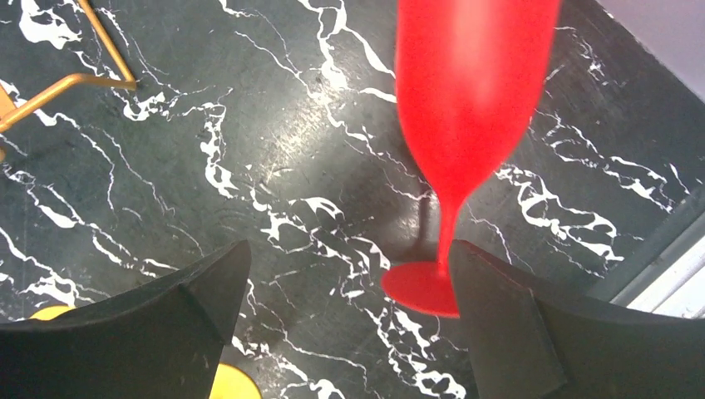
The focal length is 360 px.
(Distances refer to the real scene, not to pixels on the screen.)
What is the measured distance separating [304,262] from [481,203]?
0.13m

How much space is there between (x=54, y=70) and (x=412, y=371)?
1.103 ft

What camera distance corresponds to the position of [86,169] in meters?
0.26

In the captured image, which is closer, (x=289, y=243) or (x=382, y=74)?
(x=382, y=74)

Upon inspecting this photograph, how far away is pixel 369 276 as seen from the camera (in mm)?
267

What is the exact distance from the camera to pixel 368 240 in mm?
261

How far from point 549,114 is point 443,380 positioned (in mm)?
213

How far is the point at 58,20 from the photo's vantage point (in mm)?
235

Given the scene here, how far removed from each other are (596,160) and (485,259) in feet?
0.62

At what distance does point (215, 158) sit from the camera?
251 mm

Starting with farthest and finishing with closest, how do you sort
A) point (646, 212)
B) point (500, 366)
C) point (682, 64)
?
point (646, 212) > point (682, 64) > point (500, 366)

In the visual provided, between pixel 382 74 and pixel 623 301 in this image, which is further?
pixel 623 301

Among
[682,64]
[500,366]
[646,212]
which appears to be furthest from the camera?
[646,212]

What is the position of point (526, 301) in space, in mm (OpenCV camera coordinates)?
(41, 23, 84)

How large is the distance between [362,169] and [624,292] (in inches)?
8.62

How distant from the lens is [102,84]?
212 millimetres

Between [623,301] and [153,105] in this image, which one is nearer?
[153,105]

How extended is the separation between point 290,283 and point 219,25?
0.606 feet

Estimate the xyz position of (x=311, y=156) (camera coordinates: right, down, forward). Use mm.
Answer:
(-29, -32, 250)

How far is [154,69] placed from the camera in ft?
0.79

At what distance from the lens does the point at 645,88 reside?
0.778 ft

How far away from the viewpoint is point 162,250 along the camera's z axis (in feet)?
0.87

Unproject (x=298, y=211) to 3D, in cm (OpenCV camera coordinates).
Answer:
(-3.9, 0.6, 25.8)
